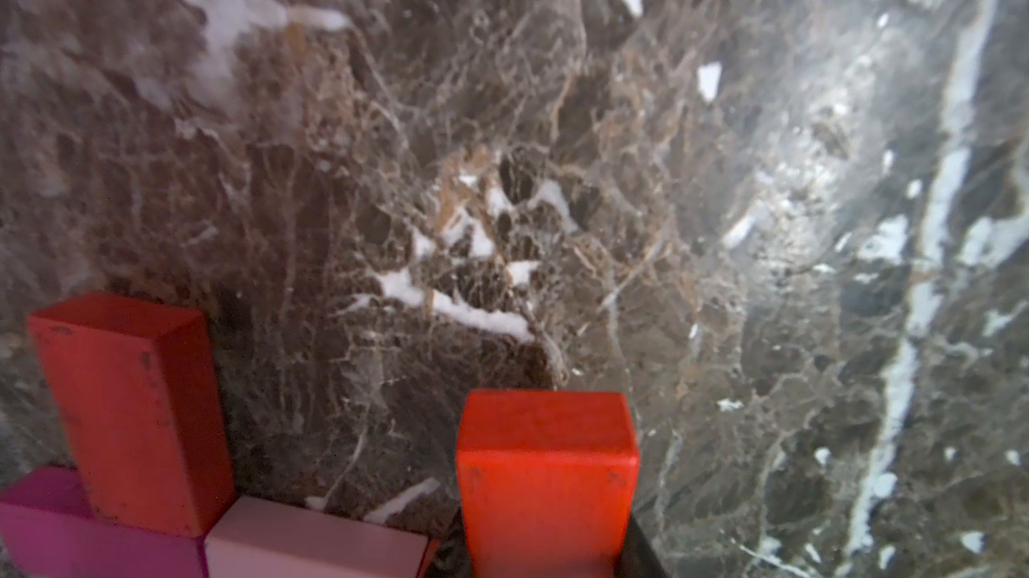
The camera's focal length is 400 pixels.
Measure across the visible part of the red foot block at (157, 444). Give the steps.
Actual size ≈ 6.6 cm
Endpoints: (106, 293), (188, 536)
Apparent size = sqrt((188 - 106)^2 + (536 - 293)^2) = 256 px
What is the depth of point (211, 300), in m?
0.100
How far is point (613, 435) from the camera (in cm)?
6.5
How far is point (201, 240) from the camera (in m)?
0.094
